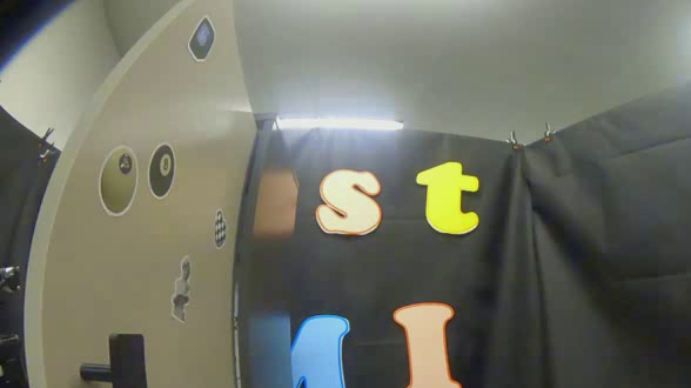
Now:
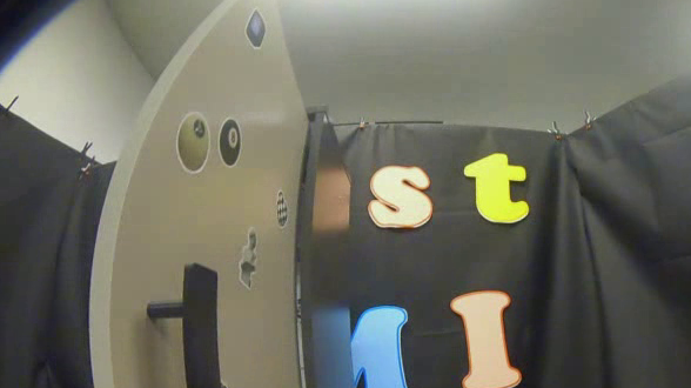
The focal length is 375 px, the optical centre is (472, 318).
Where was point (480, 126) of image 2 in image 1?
[437, 132]
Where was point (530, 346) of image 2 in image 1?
[472, 360]
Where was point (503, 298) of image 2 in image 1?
[447, 310]
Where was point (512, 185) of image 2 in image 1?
[464, 195]
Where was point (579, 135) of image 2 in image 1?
[537, 148]
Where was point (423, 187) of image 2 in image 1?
[373, 193]
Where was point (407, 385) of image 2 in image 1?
out of view
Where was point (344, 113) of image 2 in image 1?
[303, 110]
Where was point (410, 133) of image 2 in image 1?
[365, 137]
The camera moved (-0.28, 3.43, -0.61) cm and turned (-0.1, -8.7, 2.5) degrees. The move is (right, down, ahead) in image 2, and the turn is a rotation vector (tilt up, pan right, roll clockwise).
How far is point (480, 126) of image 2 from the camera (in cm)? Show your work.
Match in image 1: (437, 132)
Lens distortion: too large to triangulate
Depth: about 106.7 cm
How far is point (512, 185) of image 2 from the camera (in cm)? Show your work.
Match in image 1: (464, 195)
Lens distortion: too large to triangulate
Depth: about 105.4 cm
